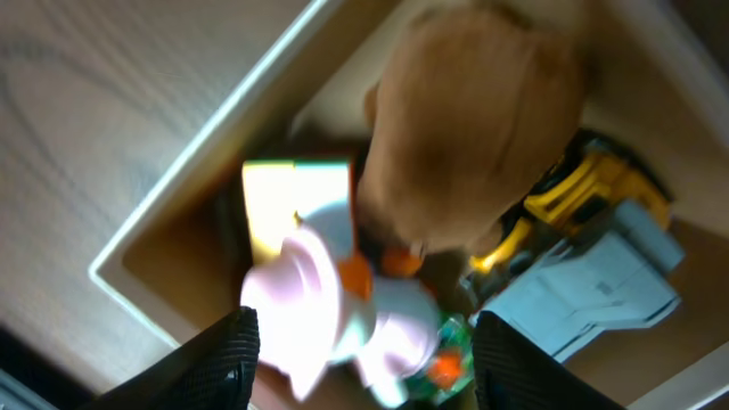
(1) Quick one: depth of the yellow block @ 286,188? Answer in a sentence.
Solution: The camera is 17.0 centimetres from the yellow block @ 286,188.
(2) Does the spot at 121,172 lie farther from the camera than the brown plush @ 478,125?
Solution: yes
(3) how far away is the spot at 121,172 from the yellow block @ 286,188
Tell me briefly.
Solution: Roughly 12.6 centimetres in a straight line.
